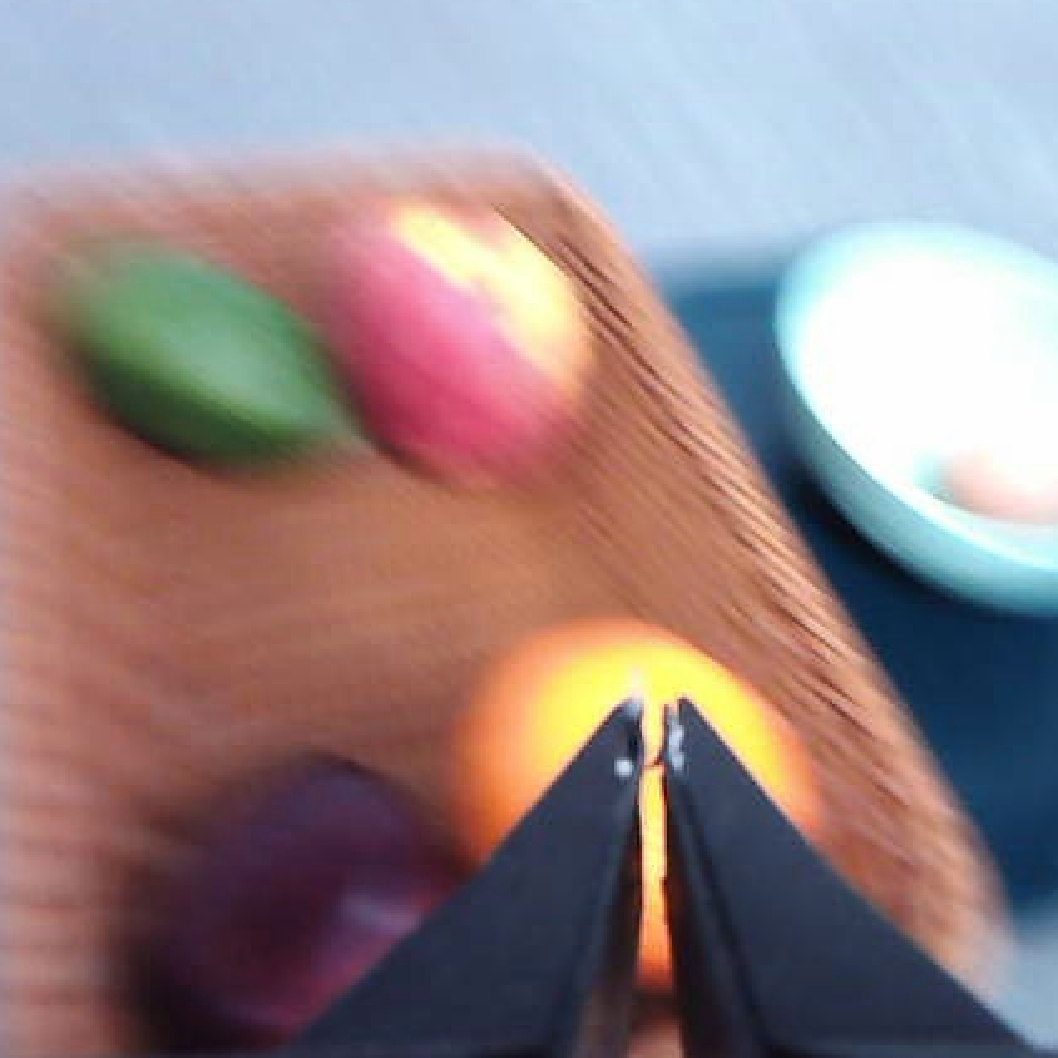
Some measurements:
Does the width of the green fruit at (x=199, y=362) fall short of 0.029 m?
A. No
B. Yes
Answer:
A
If the bowl at (x=923, y=337) were picked up and set down at the green fruit at (x=199, y=362), which way would it have moved across the image: left or right?
A. right
B. left
Answer:
B
Is the basket at (x=176, y=625) found to the left or right of the bowl at (x=923, y=337) in this wrist-cam image?
A. right
B. left
Answer:
B
Hey, in this wrist-cam shot, is the basket at (x=176, y=625) down or up from the green fruit at (x=199, y=362)?
A. up
B. down
Answer:
B
Is the basket at (x=176, y=625) down or up from the bowl at (x=923, y=337) as it appears in the image?
A. up
B. down
Answer:
B
